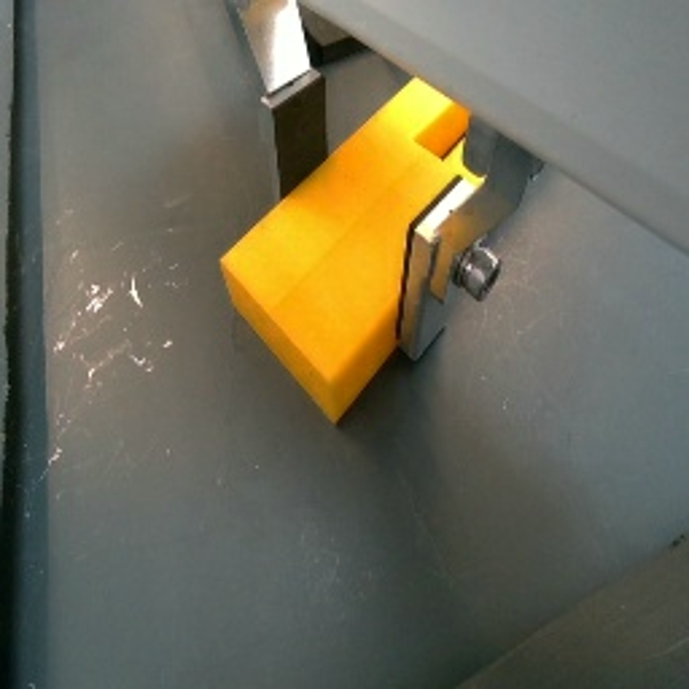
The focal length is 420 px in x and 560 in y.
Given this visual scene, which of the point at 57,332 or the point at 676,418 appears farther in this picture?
the point at 57,332

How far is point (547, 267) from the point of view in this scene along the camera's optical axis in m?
0.150

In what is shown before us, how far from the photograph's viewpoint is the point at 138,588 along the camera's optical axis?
4.48 inches

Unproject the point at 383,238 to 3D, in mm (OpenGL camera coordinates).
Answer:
(15, 25, -130)

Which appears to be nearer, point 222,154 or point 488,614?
point 488,614

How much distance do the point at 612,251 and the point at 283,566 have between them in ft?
0.459

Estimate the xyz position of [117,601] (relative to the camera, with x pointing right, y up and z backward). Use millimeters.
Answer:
(-59, -52, -113)

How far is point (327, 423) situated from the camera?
131 mm

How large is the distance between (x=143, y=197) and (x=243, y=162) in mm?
45

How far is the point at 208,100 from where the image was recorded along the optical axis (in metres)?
0.210

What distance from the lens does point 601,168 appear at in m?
0.054

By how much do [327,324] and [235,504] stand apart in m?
0.048

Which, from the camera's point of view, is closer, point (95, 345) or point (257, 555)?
point (257, 555)

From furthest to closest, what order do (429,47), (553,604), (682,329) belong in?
(682,329)
(553,604)
(429,47)

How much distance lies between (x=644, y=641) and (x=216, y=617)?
0.320 ft

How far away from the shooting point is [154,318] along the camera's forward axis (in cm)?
15.3

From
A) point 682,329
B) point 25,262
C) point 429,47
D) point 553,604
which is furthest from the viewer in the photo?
point 25,262

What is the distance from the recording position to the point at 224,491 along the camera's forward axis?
124mm

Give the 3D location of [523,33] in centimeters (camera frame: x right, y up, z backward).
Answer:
(2.5, 3.1, -5.4)

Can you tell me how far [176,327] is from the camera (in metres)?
0.151

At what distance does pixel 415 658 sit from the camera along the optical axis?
0.102m

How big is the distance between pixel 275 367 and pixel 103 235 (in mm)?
93

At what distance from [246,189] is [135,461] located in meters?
0.095
